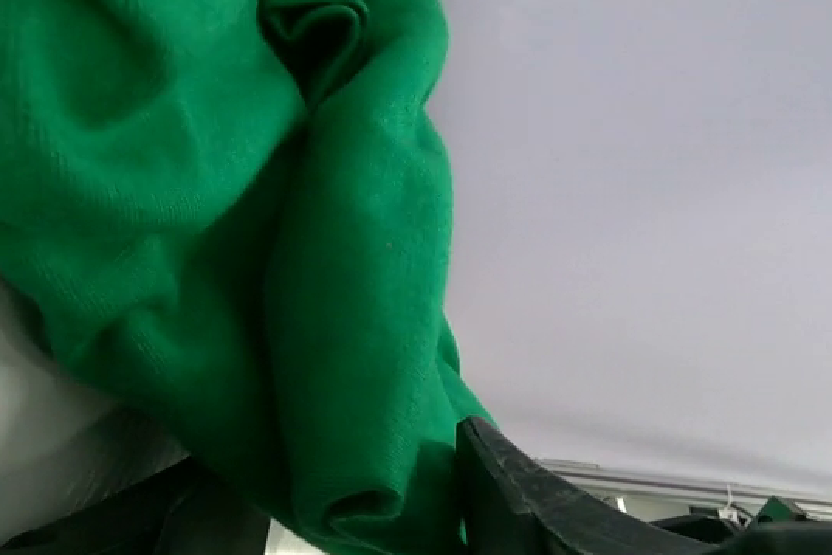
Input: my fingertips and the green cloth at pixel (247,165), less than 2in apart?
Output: No
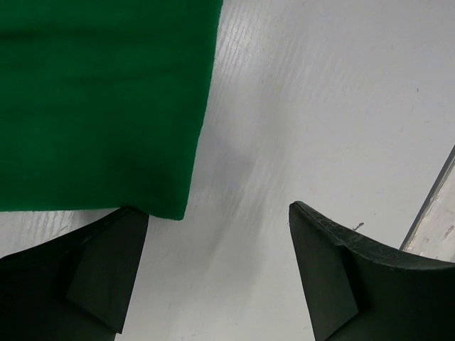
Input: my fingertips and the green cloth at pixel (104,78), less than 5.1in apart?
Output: Yes
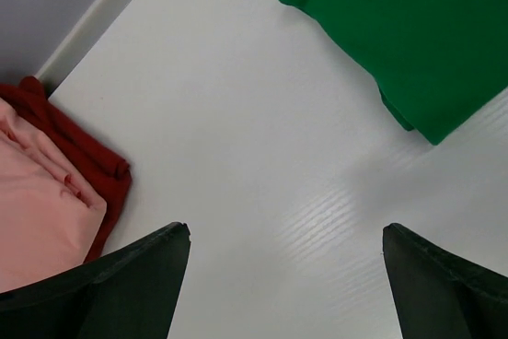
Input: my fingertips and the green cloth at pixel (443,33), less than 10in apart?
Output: Yes
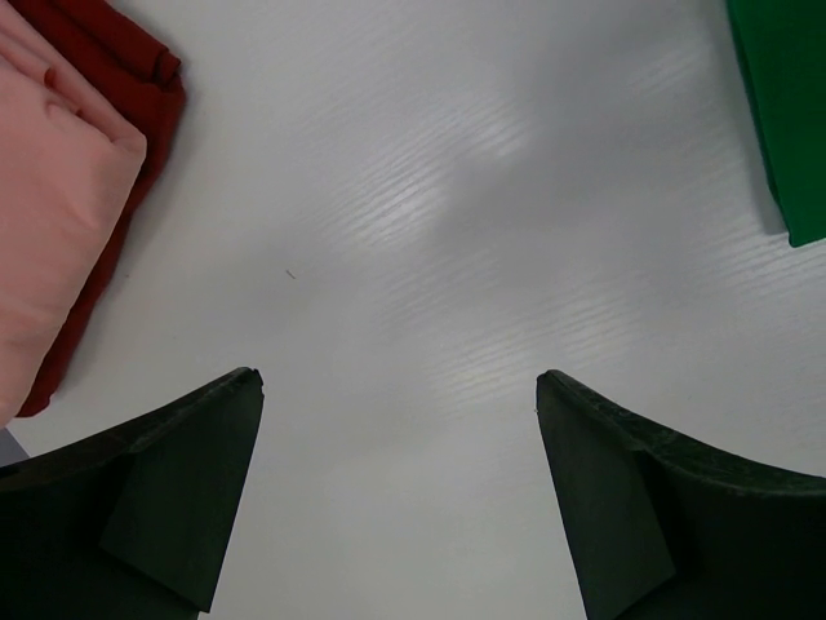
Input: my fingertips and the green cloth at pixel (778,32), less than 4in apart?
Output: No
